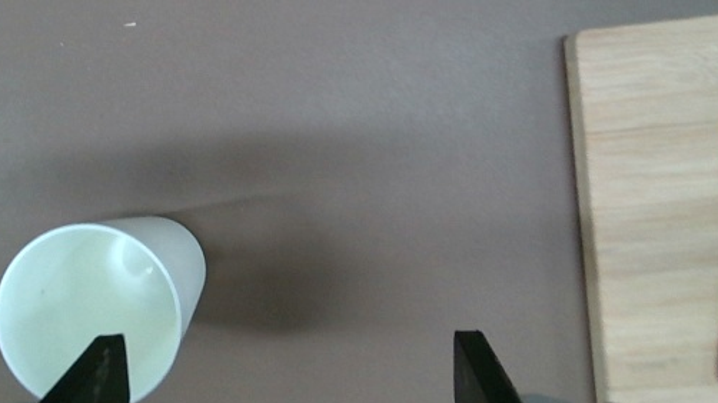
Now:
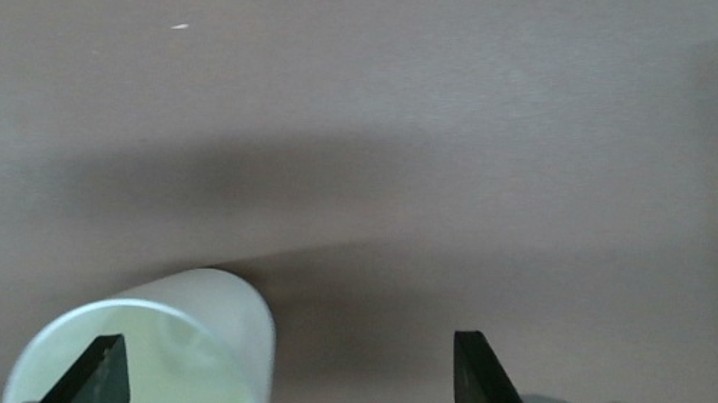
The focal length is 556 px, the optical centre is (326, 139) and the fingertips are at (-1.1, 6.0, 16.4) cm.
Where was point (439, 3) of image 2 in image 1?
[336, 7]
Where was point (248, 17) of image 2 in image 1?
[184, 17]
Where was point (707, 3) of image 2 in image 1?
[538, 9]
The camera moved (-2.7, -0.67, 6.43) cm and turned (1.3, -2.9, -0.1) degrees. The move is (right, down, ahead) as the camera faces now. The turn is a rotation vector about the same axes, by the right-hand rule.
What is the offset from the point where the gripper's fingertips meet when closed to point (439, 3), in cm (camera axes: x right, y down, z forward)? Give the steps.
In image 1: (336, 7)
Lens distortion: small
Without the rotation = (336, 7) rotated by (-1.3, 2.9, 0.1) degrees = (364, 20)
Shift in x = 364 - 439 = -75 px
Pixels from centre = 364 - 326 = 38 px
Depth = (focal length · move right - pixels from centre · move ahead) / shift = (556 · (-2.7) - 38 · 6.43) / (-75) = (-1501.2 - 244.34) / (-75) = -1745.54 / (-75) = 23.3 cm
Right of the camera = (x - centre x) · depth / focal length = (439 - 326) · 23.3 / 556 = 4.7 cm
Down from the camera = (y - centre y) · depth / focal length = (3 - 139) · 23.3 / 556 = -5.7 cm
From the fingertips = (right, down, depth) - fingertips = (4.7, -5.7, 23.3) - (-1.1, 6.0, 16.4) = (5.8, -11.7, 6.9) cm
Between the fingers? no
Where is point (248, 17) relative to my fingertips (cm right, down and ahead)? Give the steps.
In image 1: (184, 17)
Lens distortion: small
Without the rotation = (184, 17) rotated by (-1.3, 2.9, 0.1) degrees = (214, 31)
Shift in x = 214 - 248 = -34 px
Pixels from centre = 214 - 326 = -112 px
Depth = (focal length · move right - pixels from centre · move ahead) / shift = (556 · (-2.7) - (-112) · 6.43) / (-34) = (-1501.2 - (-720.16)) / (-34) = -781.04 / (-34) = 23.0 cm
Right of the camera = (x - centre x) · depth / focal length = (248 - 326) · 23.0 / 556 = -3.2 cm
Down from the camera = (y - centre y) · depth / focal length = (17 - 139) · 23.0 / 556 = -5.0 cm
From the fingertips = (right, down, depth) - fingertips = (-3.2, -5.0, 23.0) - (-1.1, 6.0, 16.4) = (-2.1, -11.0, 6.6) cm
Between the fingers? no
